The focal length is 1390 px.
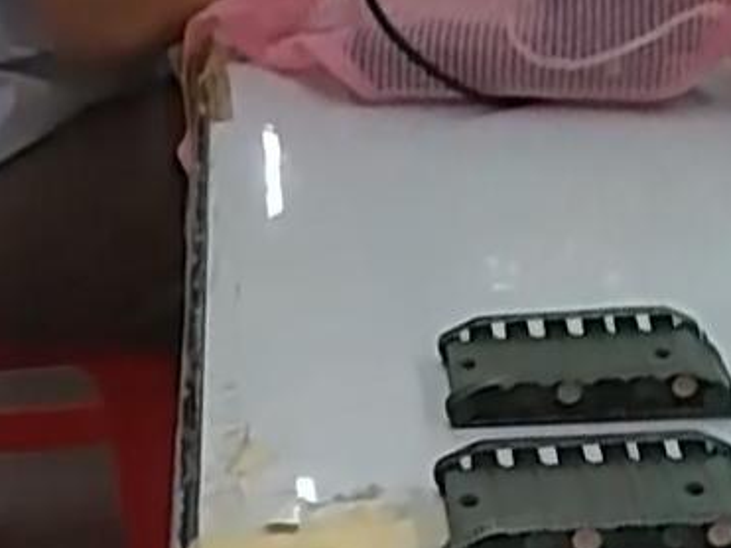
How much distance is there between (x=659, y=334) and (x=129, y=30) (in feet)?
1.614

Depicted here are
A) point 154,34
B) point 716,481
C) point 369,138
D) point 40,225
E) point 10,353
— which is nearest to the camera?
point 716,481

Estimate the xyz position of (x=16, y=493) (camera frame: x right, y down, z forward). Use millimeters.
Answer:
(-400, 252, 1619)

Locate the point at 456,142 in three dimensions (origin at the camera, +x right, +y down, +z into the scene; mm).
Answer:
(44, -64, 677)

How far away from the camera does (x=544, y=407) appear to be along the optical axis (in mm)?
451

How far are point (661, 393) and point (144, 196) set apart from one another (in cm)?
57.0

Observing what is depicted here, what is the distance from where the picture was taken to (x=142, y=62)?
35.76 inches

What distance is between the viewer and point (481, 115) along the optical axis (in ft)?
2.244

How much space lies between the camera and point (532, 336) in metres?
0.480

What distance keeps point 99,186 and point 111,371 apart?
1.782ft

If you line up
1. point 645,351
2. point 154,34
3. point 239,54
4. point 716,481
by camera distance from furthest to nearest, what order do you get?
point 154,34
point 239,54
point 645,351
point 716,481

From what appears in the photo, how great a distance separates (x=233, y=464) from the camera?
1.439 feet

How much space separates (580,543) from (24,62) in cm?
65.8

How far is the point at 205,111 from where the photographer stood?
0.702 metres

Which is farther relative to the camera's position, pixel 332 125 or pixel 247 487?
pixel 332 125

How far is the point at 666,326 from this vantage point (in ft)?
1.584

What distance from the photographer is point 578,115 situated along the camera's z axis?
2.245 ft

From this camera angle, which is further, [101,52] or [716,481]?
[101,52]

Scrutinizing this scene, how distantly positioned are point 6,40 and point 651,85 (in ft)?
1.489

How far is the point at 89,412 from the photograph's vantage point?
1536mm

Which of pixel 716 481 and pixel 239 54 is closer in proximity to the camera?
pixel 716 481

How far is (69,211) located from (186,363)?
0.480 meters

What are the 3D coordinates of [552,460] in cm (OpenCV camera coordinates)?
(5.7, 5.6, 41.8)
